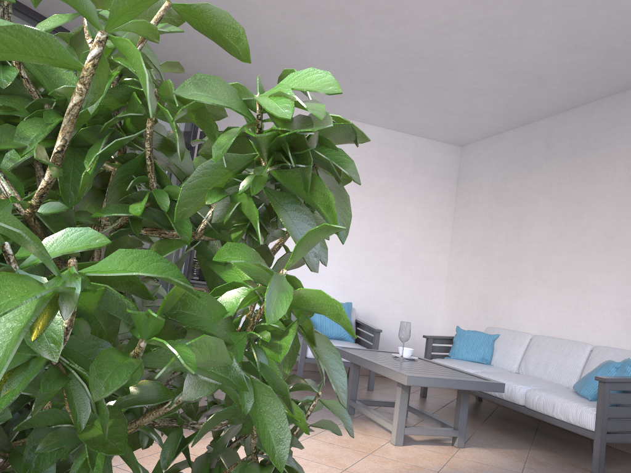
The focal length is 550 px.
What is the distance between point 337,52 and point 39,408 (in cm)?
466

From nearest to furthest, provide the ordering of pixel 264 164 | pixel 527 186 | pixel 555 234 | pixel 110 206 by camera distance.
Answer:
1. pixel 264 164
2. pixel 110 206
3. pixel 555 234
4. pixel 527 186

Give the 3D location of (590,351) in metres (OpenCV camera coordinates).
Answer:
(2.17, 0.91, 4.31)

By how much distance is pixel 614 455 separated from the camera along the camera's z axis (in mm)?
3960

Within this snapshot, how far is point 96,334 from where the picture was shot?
0.84ft

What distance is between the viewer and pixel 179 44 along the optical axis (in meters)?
4.87

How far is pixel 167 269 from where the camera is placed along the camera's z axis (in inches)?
9.6

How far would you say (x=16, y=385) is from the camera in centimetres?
21

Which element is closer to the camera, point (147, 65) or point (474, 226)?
point (147, 65)

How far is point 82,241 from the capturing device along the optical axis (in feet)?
0.78

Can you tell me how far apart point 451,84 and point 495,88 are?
15.6 inches

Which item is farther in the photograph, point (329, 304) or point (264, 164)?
point (264, 164)

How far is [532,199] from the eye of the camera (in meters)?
5.47

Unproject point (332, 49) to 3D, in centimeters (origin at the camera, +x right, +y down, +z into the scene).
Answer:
(14, -156, 456)

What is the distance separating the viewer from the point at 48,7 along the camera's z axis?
14.7ft

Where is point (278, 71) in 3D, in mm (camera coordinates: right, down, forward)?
(-347, -1568, 5179)

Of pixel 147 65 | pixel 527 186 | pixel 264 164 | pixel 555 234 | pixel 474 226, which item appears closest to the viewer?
pixel 264 164

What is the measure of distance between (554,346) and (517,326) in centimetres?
79

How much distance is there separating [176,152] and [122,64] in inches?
2.5

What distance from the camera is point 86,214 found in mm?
352

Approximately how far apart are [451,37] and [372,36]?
1.96ft

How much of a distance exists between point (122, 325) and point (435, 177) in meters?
6.59

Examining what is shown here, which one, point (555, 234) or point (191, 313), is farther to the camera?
point (555, 234)
